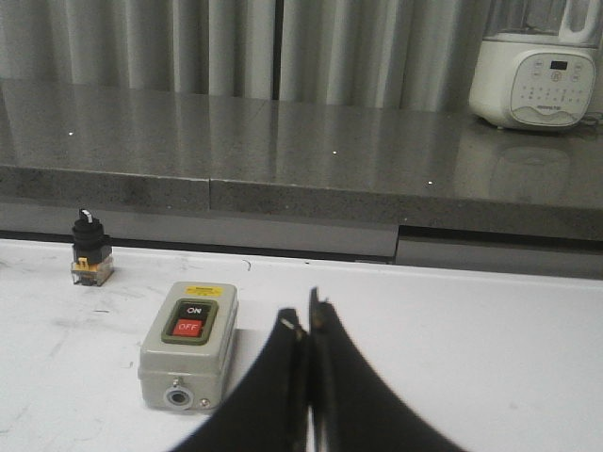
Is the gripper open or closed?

The gripper looks closed, with its dark fingertips close together.

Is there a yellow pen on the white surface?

No, there isn't one.

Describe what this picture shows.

A grey box with ON and OFF buttons and a small black and yellowish object sit on a white surface, with dark gripper fingers in front and a white appliance on a dark shiny counter behind.

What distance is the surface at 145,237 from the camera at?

approx. 564 mm

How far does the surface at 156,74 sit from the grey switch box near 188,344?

approx. 930 mm

